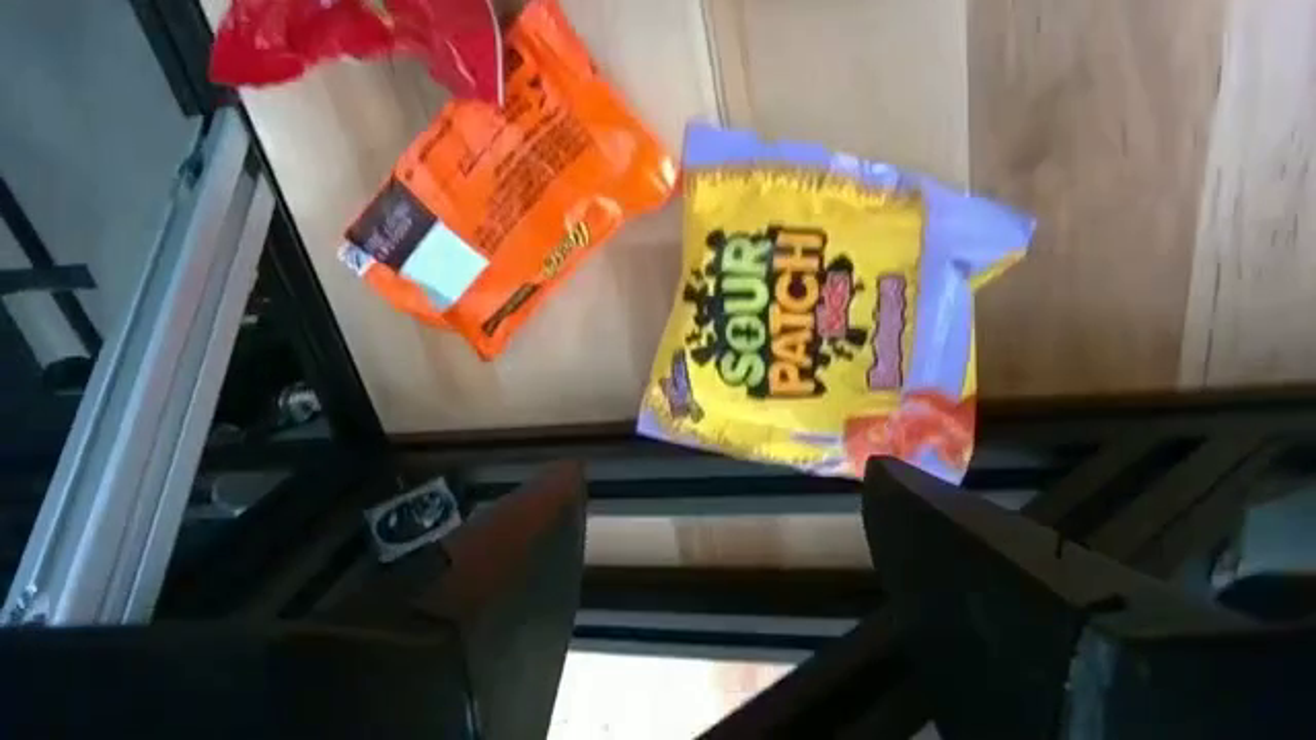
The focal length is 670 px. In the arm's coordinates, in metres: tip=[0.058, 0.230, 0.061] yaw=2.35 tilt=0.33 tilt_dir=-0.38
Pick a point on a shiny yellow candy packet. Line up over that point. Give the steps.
Shiny yellow candy packet: at (825, 327)
Going straight down, the gripper lands at: (783, 354)
Offset right in the picture ≈ 0.008 m
Offset up in the picture ≈ 0.007 m
Picture right, in the arm's axes = (cos(yaw), sin(yaw)) = (cos(2.35), sin(2.35)) = (-0.703, 0.711)
Picture up, in the arm's axes = (-sin(yaw), cos(yaw)) = (-0.711, -0.703)
Move = offset right × picture right + offset up × picture up = 0.008 × (-0.703, 0.711) + 0.007 × (-0.711, -0.703) = (-0.011, 0.001) m
Goal = tip + move = (0.058, 0.230) + (-0.011, 0.001) = (0.047, 0.231) m
Length of the move = √((-0.011)² + 0.001²) = 0.011 m
Already lined up (within 0.02 m)? 0.011 < 0.02, so yes
